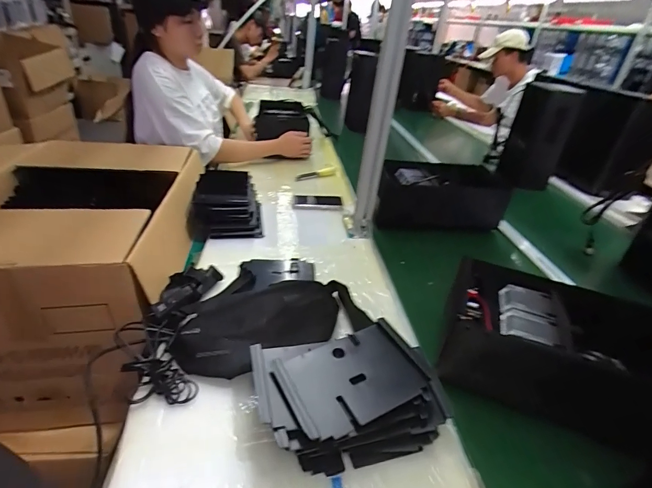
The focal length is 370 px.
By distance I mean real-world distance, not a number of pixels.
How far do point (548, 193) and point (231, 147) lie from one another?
3.836 ft

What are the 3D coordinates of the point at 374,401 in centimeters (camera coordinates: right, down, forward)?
(6.0, 19.4, 45.1)

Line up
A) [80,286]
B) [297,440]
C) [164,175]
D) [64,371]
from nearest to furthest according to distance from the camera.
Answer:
[297,440] < [80,286] < [64,371] < [164,175]

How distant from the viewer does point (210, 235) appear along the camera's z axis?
869 mm

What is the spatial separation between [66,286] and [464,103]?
2573 millimetres

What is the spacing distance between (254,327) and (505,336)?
14.43 inches

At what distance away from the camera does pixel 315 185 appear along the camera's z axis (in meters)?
1.17

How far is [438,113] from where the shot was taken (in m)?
2.41

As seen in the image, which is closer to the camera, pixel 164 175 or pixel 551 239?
pixel 164 175

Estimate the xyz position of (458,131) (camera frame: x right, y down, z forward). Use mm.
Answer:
(827, -703, 2282)

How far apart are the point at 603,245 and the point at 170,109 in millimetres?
1357

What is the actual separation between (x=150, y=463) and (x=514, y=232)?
98.8 cm

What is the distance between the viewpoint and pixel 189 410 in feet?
1.62

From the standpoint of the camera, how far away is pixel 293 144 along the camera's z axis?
1.30 meters

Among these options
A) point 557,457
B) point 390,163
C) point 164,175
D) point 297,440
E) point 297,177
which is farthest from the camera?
point 297,177

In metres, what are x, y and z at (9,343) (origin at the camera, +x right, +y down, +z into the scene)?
(-0.558, 0.175, 0.645)

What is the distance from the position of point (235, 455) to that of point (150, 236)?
513mm

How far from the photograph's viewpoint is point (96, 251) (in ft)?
2.50

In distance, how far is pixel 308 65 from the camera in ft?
7.85

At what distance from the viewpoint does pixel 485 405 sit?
1.838 feet

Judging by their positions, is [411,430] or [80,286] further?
[80,286]

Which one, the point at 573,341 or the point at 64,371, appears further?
the point at 64,371

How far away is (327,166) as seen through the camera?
125.5 cm
